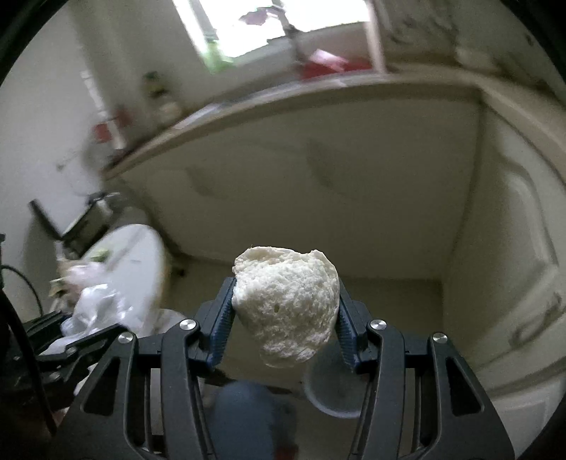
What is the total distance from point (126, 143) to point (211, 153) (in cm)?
88.2

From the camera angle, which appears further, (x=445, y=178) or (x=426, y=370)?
(x=445, y=178)

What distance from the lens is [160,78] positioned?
97.3cm

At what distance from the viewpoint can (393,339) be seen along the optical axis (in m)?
0.06

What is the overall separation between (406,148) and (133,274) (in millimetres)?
600

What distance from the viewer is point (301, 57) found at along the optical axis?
672 millimetres

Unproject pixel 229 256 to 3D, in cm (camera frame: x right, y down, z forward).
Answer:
(-25.3, 14.2, 107.9)

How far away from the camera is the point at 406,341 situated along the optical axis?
2.59 inches

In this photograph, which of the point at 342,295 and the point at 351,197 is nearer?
the point at 342,295

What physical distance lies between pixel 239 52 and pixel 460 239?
1.32 meters

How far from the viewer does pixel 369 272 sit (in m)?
0.79

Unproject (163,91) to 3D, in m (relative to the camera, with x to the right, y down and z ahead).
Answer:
(-0.714, -0.836, 1.007)

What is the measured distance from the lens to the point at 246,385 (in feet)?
1.15

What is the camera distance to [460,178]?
1.292 ft

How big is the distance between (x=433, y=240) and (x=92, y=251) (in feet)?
3.40

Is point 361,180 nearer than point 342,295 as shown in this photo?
No

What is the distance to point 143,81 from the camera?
0.93 m
